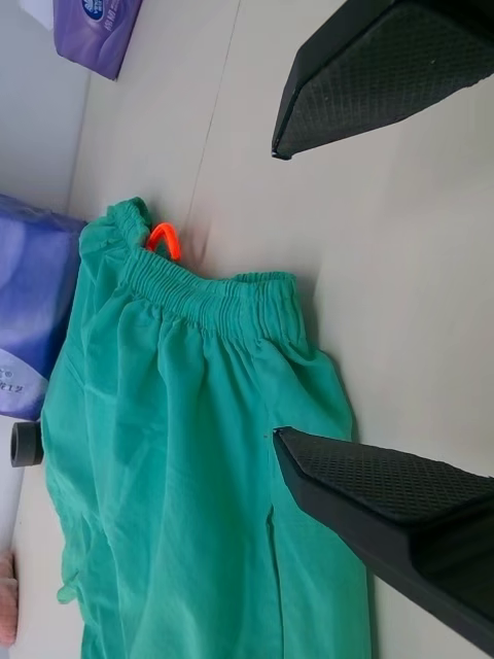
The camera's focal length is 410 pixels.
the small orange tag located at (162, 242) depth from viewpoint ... 28cm
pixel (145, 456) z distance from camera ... 23cm
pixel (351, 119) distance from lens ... 9cm
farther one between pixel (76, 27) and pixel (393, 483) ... Pixel (76, 27)
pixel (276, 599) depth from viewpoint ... 17cm
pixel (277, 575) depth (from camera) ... 17cm
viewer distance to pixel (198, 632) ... 17cm
